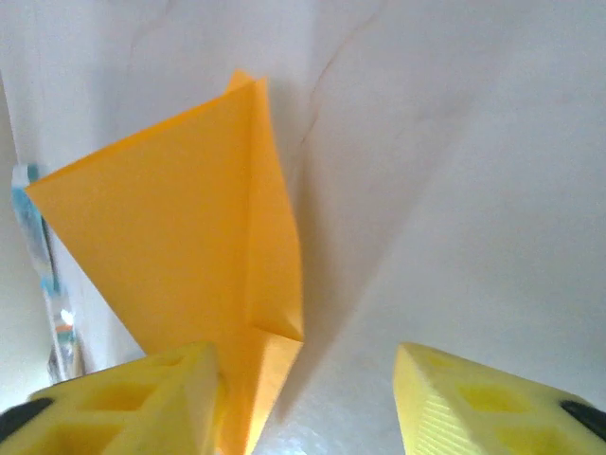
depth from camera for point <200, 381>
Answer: Approximately 8.1cm.
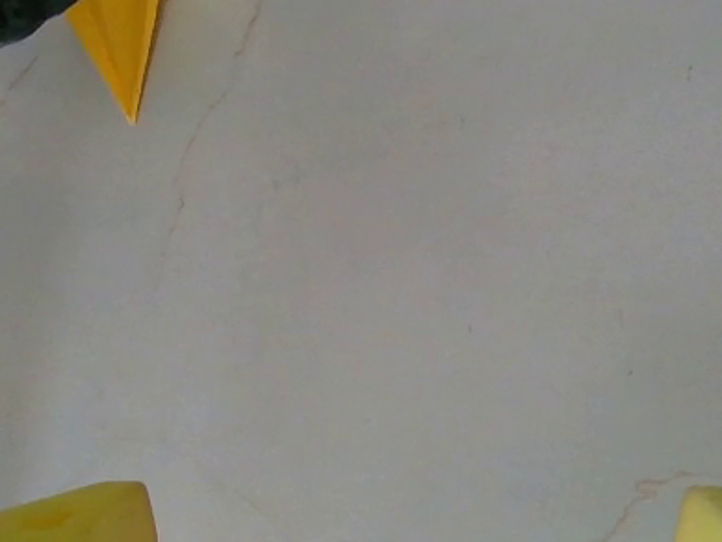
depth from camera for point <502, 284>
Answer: Approximately 16.8cm.
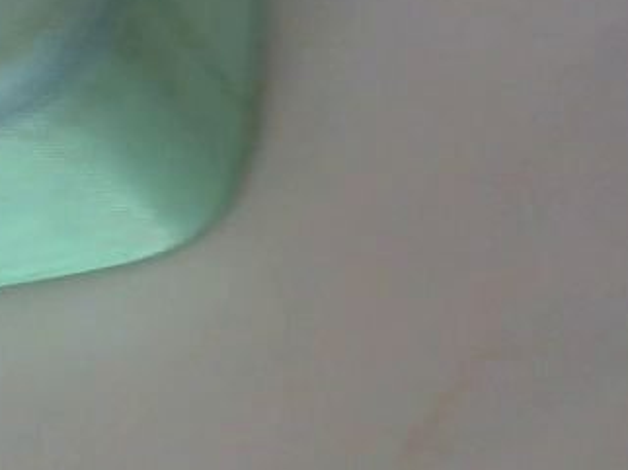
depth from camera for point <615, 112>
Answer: Approximately 23.2cm.
